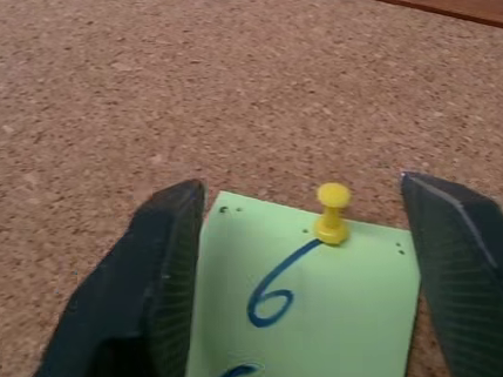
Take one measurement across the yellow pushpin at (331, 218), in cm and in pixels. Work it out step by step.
True span ≈ 1.4 cm
Endpoints: (331, 244), (333, 182)
Apparent span = √((333 - 331)² + (244 - 182)²) = 62 px
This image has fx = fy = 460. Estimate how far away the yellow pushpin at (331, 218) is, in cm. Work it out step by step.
Distance = focal length · true span / apparent span = 460 · 1.4 / 62 = 10.4 cm
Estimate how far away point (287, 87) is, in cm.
14.2
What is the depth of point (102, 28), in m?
0.175
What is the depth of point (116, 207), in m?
0.119
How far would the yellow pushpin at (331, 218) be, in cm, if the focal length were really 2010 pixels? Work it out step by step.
Distance = focal length · true span / apparent span = 2010 · 1.4 / 62 = 45.4 cm
